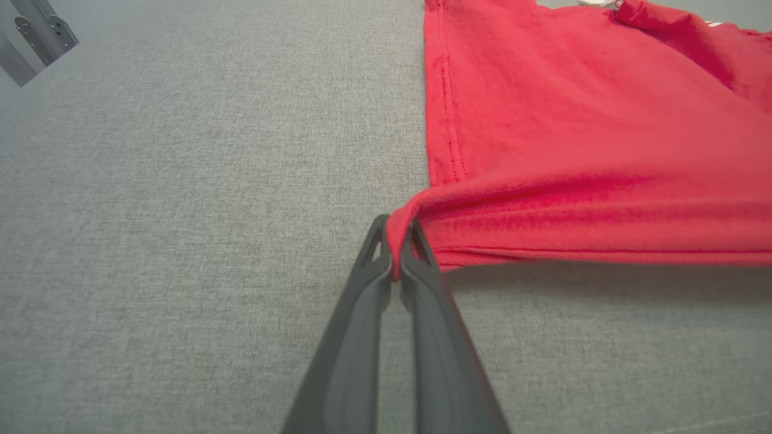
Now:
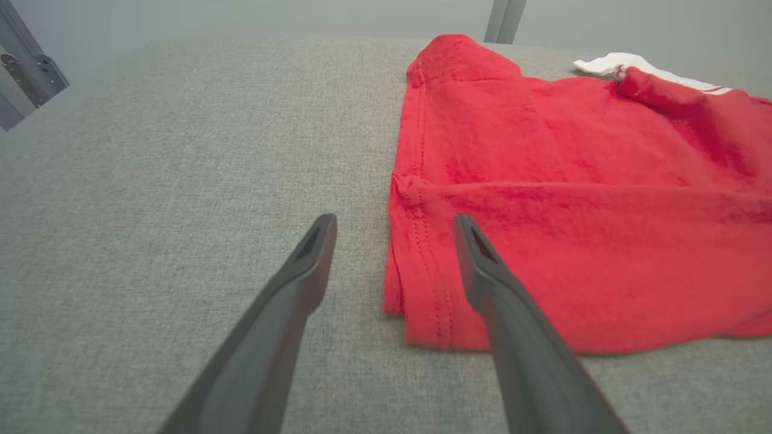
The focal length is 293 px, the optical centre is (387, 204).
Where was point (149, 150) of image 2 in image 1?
[194, 66]
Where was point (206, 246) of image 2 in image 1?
[260, 132]
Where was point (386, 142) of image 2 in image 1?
[410, 58]
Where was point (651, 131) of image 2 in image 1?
[653, 54]
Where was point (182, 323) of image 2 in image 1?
[247, 185]
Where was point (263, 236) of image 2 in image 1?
[309, 125]
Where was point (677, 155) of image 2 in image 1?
[676, 72]
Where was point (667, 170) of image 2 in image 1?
[666, 82]
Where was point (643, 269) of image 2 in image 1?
[642, 148]
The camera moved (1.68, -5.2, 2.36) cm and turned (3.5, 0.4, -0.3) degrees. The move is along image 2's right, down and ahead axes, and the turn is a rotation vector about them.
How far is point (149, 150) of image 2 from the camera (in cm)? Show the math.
Match in image 1: (194, 66)
Lens distortion: too large to triangulate
Estimated depth ≈ 18.6 cm
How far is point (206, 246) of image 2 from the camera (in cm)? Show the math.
Match in image 1: (260, 132)
Lens distortion: small
With the camera's turn undone = (260, 132) rotated by (-3.5, -0.4, 0.3) degrees = (260, 150)
Disparity in y = 150 − 246 = -96 px
Pixels from centre = 150 − 204 = -54 px
Depth = (focal length × move down − pixels from centre × move ahead) / disparity = (293 × (-5.2) − (-54) × 2.36) / (-96) = (-1523.6 − (-127.44)) / (-96) = -1396.16 / (-96) = 14.5 cm
